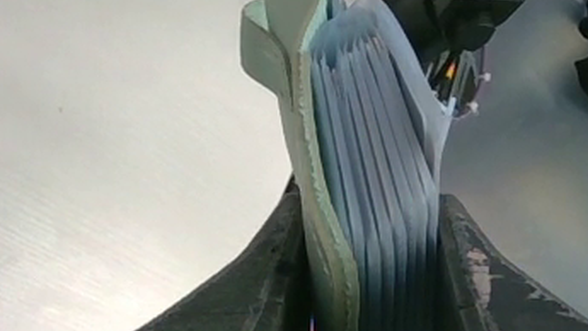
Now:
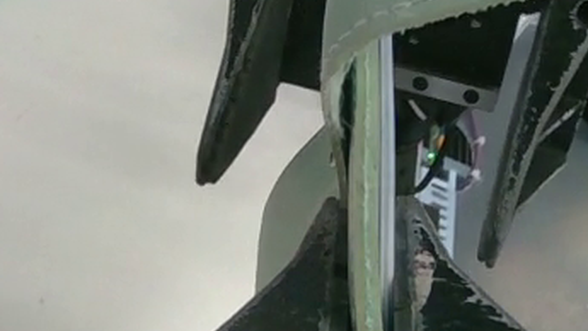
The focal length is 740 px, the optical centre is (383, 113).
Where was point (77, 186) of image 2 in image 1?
[113, 12]
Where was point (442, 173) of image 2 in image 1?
[444, 97]
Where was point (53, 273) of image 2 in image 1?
[77, 87]
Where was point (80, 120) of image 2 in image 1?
out of view
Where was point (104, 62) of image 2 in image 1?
out of view
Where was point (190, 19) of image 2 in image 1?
out of view
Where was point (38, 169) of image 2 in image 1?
out of view
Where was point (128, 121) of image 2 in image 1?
out of view
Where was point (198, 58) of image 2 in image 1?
out of view
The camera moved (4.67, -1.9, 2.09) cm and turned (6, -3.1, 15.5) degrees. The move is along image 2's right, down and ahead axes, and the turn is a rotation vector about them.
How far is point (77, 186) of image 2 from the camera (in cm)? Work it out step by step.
Match in image 1: (113, 12)
Lens distortion: small
Without the rotation = (113, 12) rotated by (-6, 3.1, -15.5) degrees = (152, 159)
Shift in x = 152 - 77 = 75 px
Pixels from centre = 152 - 383 = -231 px
Depth = (focal length * move right - pixels from centre * move ahead) / shift = (740 * 4.67 - (-231) * 2.09) / 75 = (3455.8 - (-482.79)) / 75 = 3938.59 / 75 = 52.5 cm
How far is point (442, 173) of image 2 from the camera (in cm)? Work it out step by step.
Match in image 1: (444, 97)
Lens distortion: small
Without the rotation = (444, 97) rotated by (-6, 3.1, -15.5) degrees = (488, 153)
Shift in x = 488 - 442 = 46 px
Pixels from centre = 488 - 383 = 105 px
Depth = (focal length * move right - pixels from centre * move ahead) / shift = (740 * 4.67 - 105 * 2.09) / 46 = (3455.8 - 219.45) / 46 = 3236.35 / 46 = 70.4 cm
